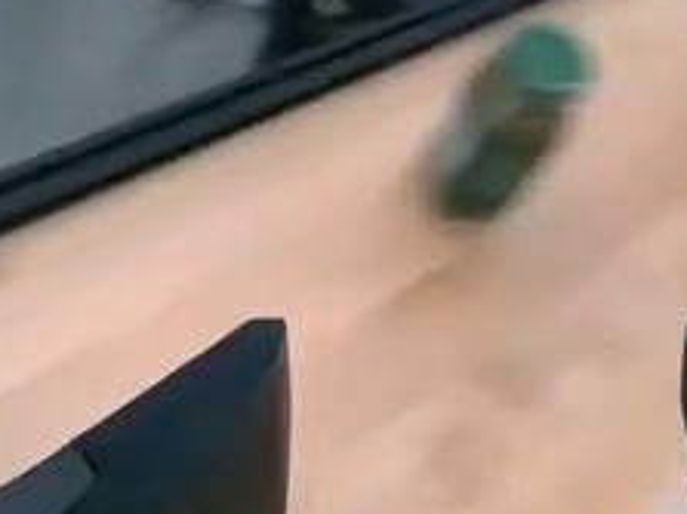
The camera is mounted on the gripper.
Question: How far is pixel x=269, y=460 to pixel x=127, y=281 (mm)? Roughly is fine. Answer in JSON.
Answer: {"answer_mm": 355}

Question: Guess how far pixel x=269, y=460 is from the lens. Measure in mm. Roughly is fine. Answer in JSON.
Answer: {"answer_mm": 95}

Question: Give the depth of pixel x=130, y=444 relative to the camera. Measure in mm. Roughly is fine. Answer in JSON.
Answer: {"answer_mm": 77}

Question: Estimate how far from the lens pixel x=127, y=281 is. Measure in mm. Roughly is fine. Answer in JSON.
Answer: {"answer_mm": 440}

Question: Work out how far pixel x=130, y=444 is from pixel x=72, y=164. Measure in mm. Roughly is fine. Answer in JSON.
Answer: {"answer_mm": 383}

